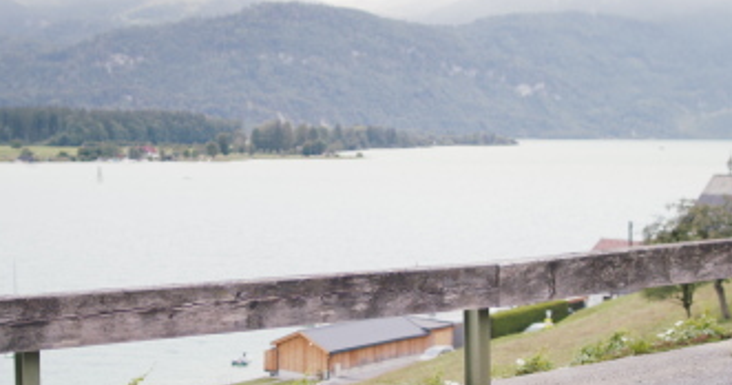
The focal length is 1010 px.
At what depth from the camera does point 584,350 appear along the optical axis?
9.64 metres

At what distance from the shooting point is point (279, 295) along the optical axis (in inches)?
262

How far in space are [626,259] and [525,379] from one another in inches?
50.8

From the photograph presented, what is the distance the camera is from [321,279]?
22.4 feet

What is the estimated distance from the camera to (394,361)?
164ft

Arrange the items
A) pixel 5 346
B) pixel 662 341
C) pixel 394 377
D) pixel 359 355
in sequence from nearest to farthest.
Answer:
pixel 5 346
pixel 662 341
pixel 394 377
pixel 359 355

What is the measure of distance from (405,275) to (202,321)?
61.1 inches

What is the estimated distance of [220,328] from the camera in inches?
254

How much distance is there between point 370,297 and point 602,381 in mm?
2297

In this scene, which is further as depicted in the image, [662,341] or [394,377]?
[394,377]

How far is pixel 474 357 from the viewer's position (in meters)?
7.54

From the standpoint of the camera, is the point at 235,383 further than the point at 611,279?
Yes

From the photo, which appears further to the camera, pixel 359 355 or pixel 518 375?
pixel 359 355

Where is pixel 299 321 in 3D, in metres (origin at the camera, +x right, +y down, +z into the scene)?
(-0.44, 0.86, 6.69)

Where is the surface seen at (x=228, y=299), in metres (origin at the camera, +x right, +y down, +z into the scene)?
(-0.88, 0.69, 6.50)

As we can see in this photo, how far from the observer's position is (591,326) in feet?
147

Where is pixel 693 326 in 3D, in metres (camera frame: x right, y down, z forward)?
(3.29, 1.35, 10.17)

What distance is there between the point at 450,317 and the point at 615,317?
697 inches

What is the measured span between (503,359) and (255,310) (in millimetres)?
28685

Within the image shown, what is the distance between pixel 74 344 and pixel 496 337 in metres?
47.4

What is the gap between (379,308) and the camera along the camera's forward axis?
23.2ft

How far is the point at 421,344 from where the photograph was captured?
175 ft

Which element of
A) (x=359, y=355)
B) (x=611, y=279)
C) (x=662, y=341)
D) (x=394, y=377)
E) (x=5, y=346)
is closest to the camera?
(x=5, y=346)
